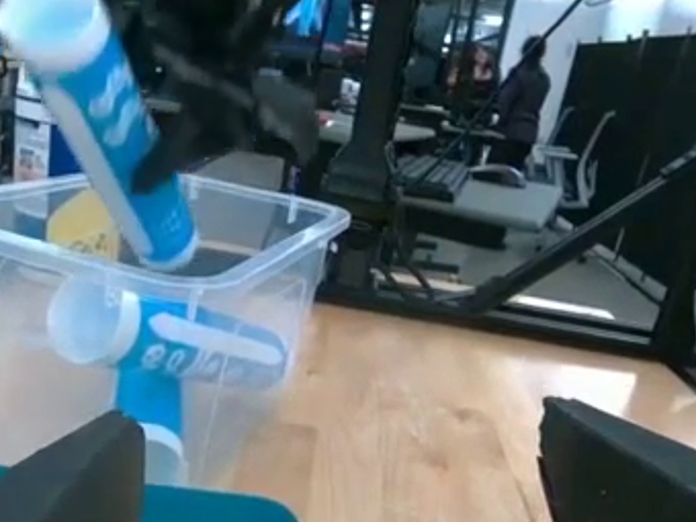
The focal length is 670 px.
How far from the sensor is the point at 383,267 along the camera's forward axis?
79.1 centimetres

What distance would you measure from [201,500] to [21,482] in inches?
8.65

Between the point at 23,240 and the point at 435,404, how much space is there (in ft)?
1.185

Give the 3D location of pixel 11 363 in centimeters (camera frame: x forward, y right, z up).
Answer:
(32.6, -17.6, -5.3)

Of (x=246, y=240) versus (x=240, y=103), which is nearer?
(x=240, y=103)

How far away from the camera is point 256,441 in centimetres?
44.5

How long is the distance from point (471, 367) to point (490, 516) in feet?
0.792

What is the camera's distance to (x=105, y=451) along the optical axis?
81mm

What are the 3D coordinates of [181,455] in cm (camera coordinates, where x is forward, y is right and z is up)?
(31.1, -8.1, -9.4)

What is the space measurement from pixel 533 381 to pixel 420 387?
0.421ft

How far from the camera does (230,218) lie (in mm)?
527

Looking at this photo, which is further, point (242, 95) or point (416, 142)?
point (416, 142)

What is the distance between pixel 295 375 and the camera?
555 millimetres

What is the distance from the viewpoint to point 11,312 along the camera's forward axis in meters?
0.313

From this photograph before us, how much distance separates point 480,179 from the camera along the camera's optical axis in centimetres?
148.8

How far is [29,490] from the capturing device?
6.9 cm

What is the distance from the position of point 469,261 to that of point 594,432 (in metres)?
1.051

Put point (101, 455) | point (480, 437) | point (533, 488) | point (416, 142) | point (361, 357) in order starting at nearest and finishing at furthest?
point (101, 455), point (533, 488), point (480, 437), point (361, 357), point (416, 142)

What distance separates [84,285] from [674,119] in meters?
4.006

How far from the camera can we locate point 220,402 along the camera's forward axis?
358mm

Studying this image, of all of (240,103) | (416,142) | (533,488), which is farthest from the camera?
(416,142)

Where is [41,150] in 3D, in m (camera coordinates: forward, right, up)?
(0.600, -0.287, 0.104)

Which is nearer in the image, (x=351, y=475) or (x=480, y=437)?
(x=351, y=475)
